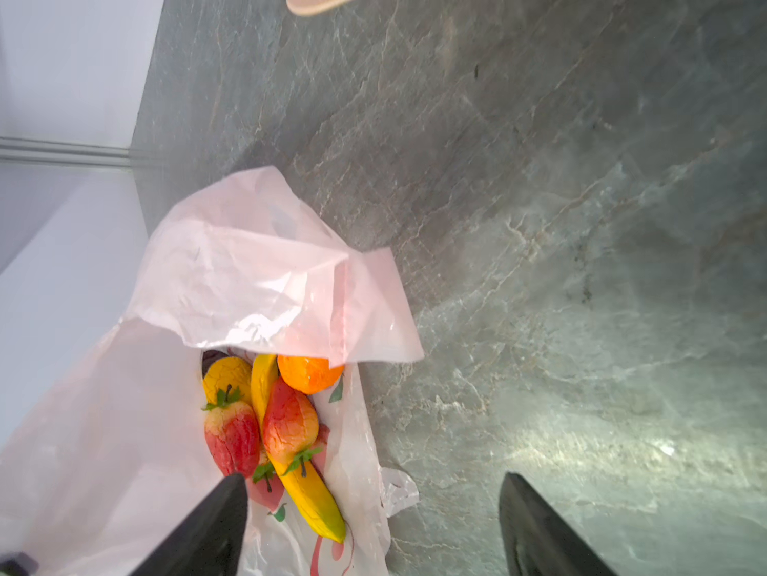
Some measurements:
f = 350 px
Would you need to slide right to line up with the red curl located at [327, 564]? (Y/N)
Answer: N
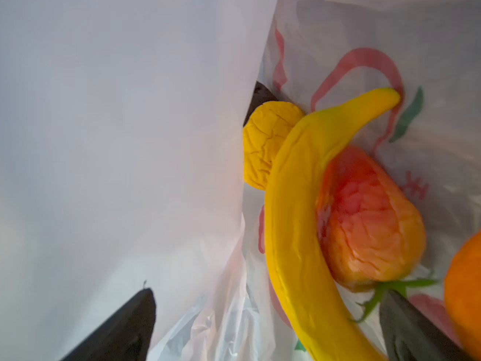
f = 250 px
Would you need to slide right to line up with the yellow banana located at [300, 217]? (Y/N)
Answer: Y
